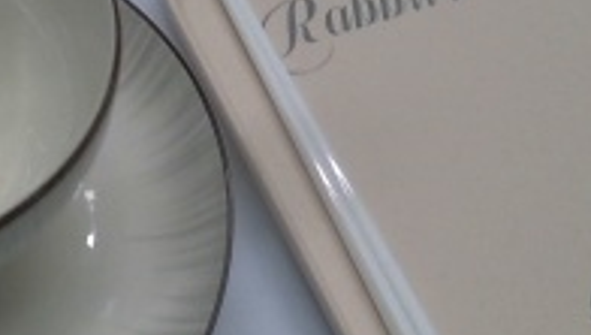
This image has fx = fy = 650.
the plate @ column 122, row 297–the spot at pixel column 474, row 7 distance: 18.8 cm
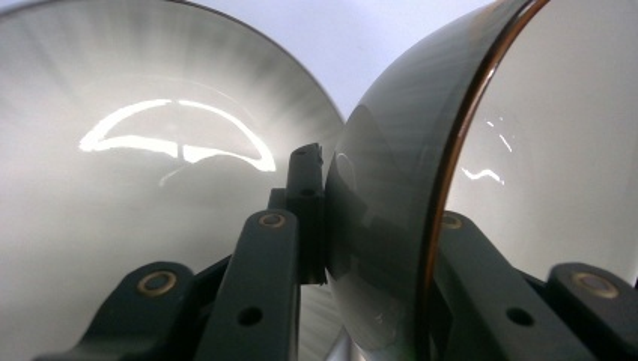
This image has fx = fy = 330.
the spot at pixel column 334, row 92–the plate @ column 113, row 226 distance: 14.4 cm
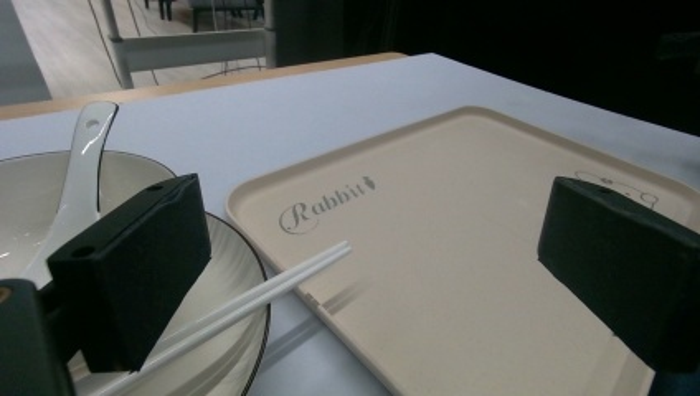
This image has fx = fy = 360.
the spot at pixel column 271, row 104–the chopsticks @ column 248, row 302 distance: 32.9 cm
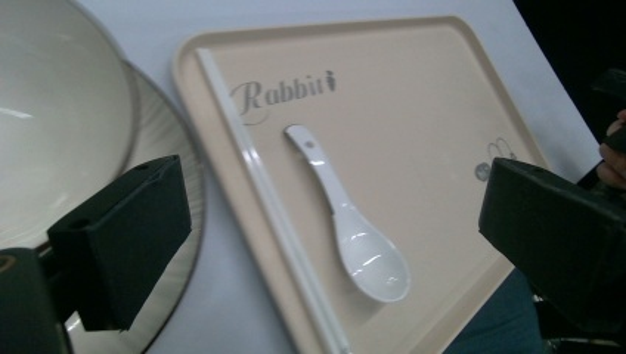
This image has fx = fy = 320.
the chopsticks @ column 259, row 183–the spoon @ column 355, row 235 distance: 7.6 cm
